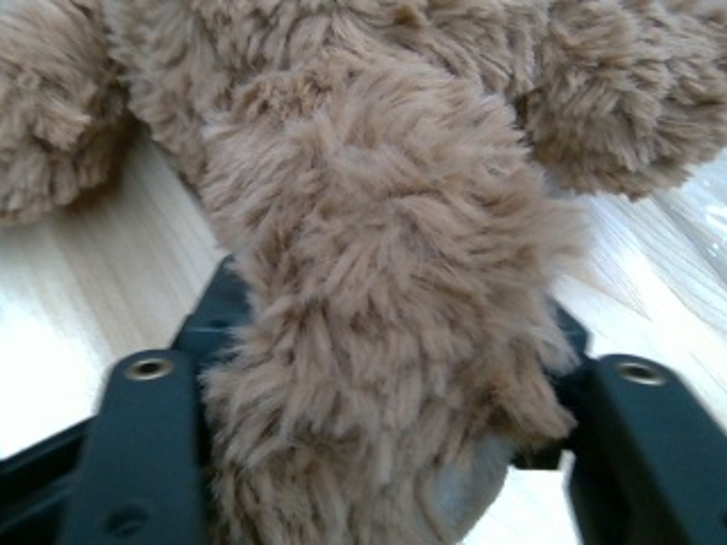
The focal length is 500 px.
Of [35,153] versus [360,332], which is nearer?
[360,332]

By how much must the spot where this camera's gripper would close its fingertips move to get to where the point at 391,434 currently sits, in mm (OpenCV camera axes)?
(4, 16, -45)

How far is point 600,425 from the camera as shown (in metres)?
0.070

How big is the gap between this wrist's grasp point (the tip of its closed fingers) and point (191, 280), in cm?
7.7

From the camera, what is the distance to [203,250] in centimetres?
17.1

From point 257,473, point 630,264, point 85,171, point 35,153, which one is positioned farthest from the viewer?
point 630,264

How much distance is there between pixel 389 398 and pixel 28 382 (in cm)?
12.0

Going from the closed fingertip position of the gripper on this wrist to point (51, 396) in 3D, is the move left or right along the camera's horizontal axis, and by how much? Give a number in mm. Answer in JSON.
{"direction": "left", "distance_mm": 89}

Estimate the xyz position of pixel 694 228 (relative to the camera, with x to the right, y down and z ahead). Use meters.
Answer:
(0.156, -0.021, 0.246)

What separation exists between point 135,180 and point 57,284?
0.162ft

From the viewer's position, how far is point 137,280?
0.158 m

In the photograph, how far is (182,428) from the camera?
0.060 meters

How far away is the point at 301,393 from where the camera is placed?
68 mm

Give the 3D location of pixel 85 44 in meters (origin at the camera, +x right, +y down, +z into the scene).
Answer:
(-0.078, -0.064, 0.132)

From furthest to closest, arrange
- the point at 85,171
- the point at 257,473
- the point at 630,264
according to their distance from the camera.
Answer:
the point at 630,264
the point at 85,171
the point at 257,473

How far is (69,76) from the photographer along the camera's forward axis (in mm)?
125

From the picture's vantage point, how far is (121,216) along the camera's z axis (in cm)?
16.9

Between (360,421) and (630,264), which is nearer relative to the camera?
(360,421)

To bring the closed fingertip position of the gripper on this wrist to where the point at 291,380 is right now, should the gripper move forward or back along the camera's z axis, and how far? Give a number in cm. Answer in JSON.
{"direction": "back", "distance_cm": 4.4}

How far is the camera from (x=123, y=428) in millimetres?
59

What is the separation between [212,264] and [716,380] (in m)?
0.195

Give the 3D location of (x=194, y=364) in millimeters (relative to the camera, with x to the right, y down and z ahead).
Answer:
(-26, 14, 73)

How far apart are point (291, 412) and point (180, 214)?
0.130 meters

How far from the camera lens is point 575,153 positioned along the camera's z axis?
15.1cm

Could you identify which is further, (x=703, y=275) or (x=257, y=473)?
(x=703, y=275)

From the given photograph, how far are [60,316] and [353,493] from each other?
0.122 m
